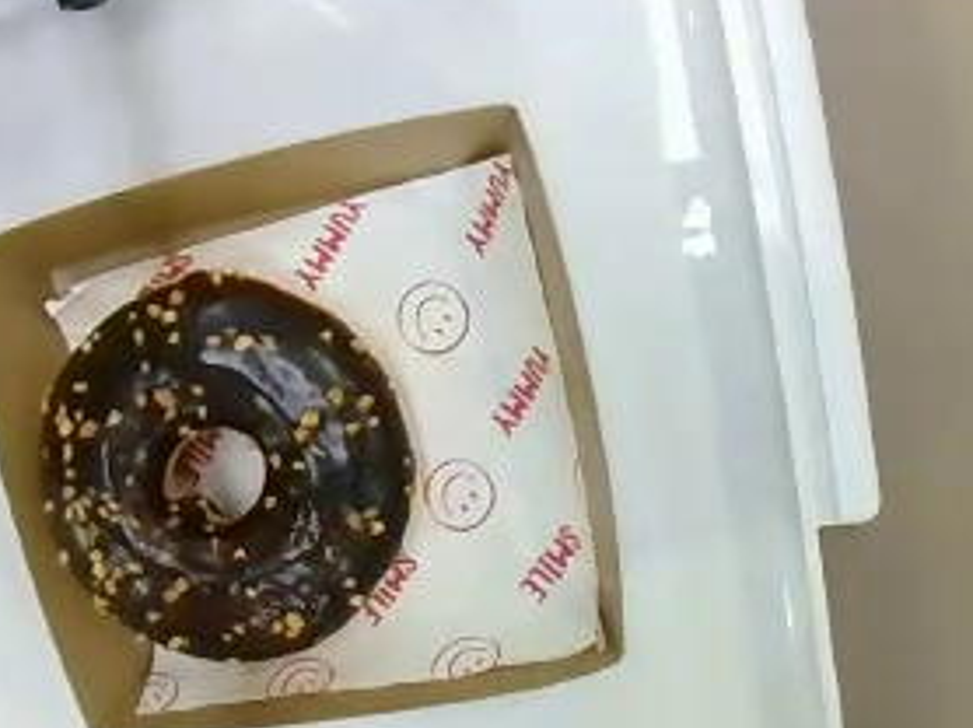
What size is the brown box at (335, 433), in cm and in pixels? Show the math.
Actual size ~ 14.8 cm
Opposite edges: (7, 510), (586, 376)
Size in the image = sqrt((586 - 7)**2 + (510 - 376)**2) = 594 px
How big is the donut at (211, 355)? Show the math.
Actual size ~ 9.3 cm
Opposite edges: (227, 274), (227, 659)
Size in the image = 659 - 274 = 385 px
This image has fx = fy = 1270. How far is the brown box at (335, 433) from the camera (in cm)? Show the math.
Distance = focal length * actual size / size in the image = 1270 * 14.8 / 594 = 31.6 cm
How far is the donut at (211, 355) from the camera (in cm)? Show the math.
Distance = focal length * actual size / size in the image = 1270 * 9.3 / 385 = 30.7 cm
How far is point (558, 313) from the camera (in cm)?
29.4
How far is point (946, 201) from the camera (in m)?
0.294
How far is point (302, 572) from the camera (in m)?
0.297
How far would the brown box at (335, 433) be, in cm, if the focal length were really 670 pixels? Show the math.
Distance = focal length * actual size / size in the image = 670 * 14.8 / 594 = 16.7 cm
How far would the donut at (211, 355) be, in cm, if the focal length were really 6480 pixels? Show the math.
Distance = focal length * actual size / size in the image = 6480 * 9.3 / 385 = 156.5 cm
